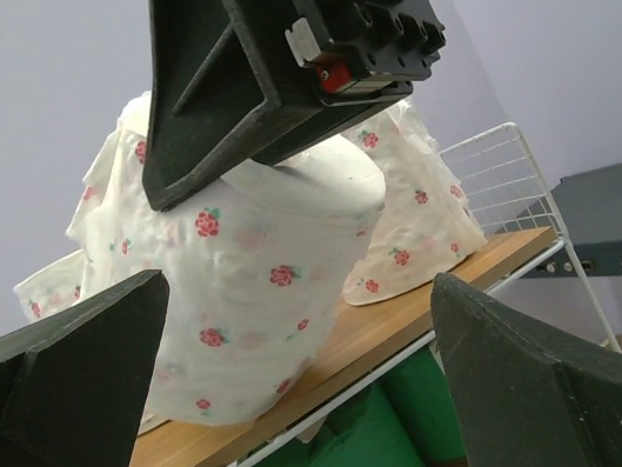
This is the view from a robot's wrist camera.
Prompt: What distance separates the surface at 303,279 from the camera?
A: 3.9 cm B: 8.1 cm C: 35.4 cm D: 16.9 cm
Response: D

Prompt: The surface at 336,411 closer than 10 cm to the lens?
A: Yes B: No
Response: B

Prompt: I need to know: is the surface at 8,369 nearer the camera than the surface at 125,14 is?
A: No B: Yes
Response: B

